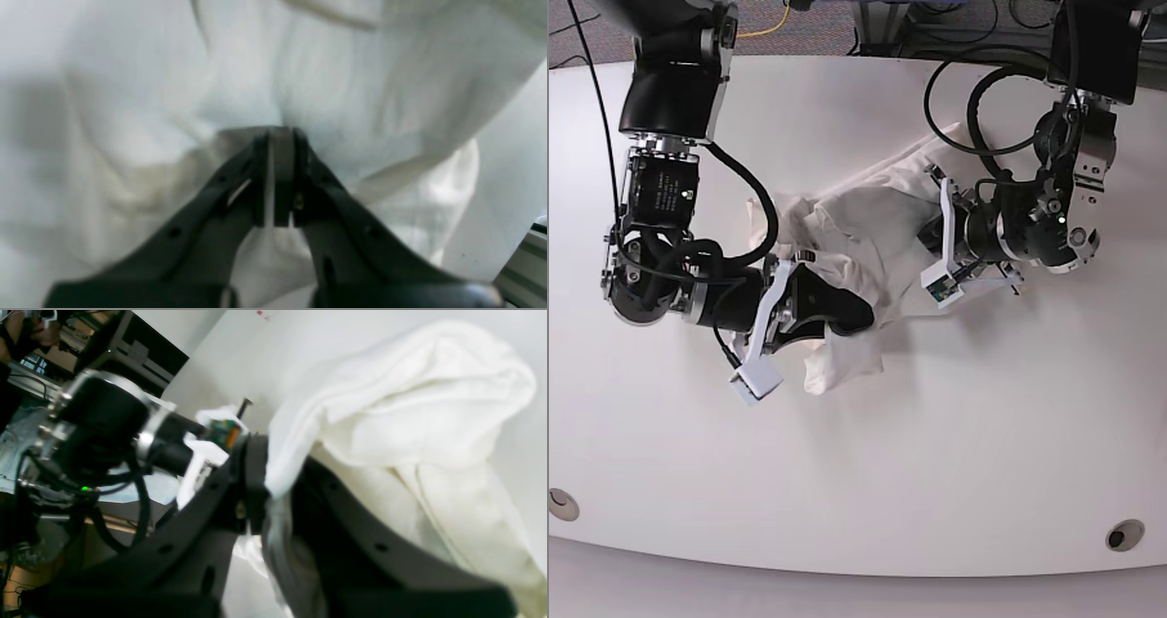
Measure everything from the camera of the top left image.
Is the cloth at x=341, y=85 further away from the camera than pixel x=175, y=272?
Yep.
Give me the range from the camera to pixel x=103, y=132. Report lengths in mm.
113
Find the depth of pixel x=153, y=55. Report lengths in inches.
4.5
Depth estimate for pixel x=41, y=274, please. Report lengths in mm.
124
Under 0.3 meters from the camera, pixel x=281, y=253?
Yep.
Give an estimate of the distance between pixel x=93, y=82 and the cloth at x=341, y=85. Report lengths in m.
0.125
